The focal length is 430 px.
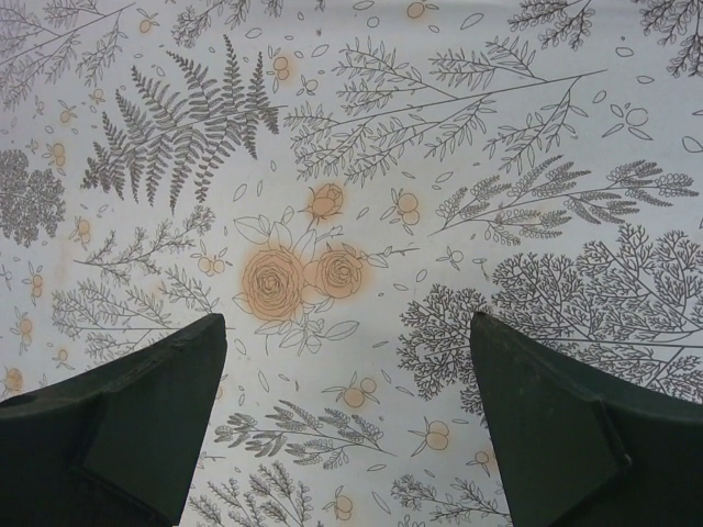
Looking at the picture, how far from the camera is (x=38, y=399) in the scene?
0.248 feet

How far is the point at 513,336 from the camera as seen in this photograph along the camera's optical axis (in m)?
0.12

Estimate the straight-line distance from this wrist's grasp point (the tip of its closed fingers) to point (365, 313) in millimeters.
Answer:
80

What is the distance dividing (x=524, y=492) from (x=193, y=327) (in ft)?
0.32

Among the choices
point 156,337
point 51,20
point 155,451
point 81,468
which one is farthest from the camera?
point 51,20

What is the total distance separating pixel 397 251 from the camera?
8.73 inches

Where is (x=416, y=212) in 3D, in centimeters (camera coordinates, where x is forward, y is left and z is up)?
(21.8, -3.3, 2.8)

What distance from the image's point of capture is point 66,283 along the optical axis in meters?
0.30

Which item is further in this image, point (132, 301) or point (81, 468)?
point (132, 301)

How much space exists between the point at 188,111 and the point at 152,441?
22.4 centimetres

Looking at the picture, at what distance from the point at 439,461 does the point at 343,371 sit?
0.218 ft

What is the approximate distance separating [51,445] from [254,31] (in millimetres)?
246

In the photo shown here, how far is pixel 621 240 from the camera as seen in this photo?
0.19 m

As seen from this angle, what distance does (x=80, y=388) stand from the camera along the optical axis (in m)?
0.08

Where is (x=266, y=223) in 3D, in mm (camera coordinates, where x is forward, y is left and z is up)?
(247, 49, 26)

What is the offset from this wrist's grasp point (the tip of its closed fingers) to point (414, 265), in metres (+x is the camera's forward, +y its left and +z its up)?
(0.070, -0.033, 0.021)

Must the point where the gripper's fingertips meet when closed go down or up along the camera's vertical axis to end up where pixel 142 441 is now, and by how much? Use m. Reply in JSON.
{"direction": "down", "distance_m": 0.017}

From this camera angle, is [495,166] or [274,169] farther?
[274,169]

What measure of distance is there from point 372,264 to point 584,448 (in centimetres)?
15.7

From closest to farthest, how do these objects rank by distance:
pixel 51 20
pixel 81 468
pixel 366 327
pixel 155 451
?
pixel 81 468
pixel 155 451
pixel 366 327
pixel 51 20

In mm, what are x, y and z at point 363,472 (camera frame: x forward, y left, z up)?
(231, -6, -110)

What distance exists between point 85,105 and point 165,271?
133 mm

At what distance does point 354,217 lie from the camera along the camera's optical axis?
0.752 feet

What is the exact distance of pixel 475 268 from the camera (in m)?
0.21

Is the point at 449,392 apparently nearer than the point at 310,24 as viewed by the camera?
Yes

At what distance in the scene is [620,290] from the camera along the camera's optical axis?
0.19 meters

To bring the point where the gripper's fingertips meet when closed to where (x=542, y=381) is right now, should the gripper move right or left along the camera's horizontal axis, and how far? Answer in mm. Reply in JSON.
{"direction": "right", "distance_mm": 42}
